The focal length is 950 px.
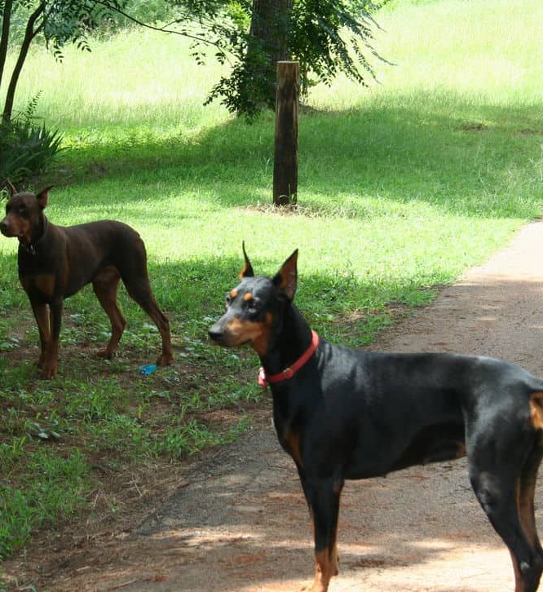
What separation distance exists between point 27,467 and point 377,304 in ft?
14.9

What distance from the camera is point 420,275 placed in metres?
10.8

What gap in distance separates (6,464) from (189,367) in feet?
7.52

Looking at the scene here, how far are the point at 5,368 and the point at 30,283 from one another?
0.70 metres

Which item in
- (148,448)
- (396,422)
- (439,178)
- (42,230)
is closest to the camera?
(396,422)

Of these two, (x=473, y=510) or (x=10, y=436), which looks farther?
(x=10, y=436)

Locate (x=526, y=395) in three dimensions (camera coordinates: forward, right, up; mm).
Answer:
(3730, 999, -392)

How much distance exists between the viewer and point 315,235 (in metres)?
12.8

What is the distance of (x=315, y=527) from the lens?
13.2 ft

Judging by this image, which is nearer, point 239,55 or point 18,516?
point 18,516

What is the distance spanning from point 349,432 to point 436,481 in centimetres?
173

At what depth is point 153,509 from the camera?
544 centimetres

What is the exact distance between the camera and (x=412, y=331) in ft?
28.4

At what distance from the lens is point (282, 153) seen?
14411 mm

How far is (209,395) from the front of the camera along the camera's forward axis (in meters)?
7.37

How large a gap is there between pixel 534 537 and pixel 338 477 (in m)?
0.83

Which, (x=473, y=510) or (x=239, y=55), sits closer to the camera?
(x=473, y=510)

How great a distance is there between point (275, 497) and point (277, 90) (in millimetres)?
9677

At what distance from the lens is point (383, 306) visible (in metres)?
9.52

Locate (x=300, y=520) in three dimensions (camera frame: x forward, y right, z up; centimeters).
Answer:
(510, 16, -120)

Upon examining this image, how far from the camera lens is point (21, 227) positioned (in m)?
7.29

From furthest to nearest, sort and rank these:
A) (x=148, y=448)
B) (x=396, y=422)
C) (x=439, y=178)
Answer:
(x=439, y=178) → (x=148, y=448) → (x=396, y=422)

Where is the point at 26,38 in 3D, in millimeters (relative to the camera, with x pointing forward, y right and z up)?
(18241, -4657, 4889)
